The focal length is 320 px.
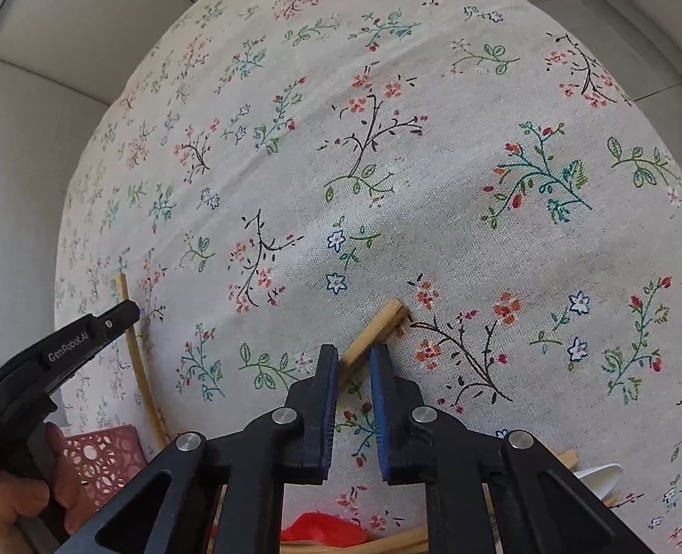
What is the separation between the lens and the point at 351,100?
14.7 cm

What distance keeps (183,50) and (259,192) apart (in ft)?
0.761

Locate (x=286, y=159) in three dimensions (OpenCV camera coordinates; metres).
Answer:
(-0.030, -0.063, 0.161)

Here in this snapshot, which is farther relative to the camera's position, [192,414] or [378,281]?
[192,414]

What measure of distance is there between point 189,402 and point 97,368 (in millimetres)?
182

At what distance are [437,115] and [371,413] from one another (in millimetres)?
137

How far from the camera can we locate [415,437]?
73mm

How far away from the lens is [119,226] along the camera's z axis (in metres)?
0.245

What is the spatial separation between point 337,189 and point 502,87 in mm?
95

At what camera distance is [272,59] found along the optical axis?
179mm

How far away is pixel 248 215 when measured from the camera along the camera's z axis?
16.9 cm

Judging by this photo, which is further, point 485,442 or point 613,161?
point 613,161

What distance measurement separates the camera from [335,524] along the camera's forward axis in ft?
0.408

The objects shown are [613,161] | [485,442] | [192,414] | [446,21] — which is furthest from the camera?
[192,414]

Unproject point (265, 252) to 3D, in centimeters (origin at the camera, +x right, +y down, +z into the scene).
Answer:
(-3.9, -1.2, 16.1)

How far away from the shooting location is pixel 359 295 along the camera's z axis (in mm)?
134

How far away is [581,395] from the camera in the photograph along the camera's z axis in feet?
0.295

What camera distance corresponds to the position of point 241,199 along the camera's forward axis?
0.173 meters

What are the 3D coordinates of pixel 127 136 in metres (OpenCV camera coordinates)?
(-0.240, -0.155, 0.266)

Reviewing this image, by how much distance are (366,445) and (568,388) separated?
3.53 inches

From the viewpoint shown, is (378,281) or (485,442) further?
(378,281)

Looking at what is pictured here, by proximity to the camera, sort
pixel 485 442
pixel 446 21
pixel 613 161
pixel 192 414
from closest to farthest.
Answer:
pixel 485 442, pixel 613 161, pixel 446 21, pixel 192 414

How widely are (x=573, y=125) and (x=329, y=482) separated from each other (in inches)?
7.95
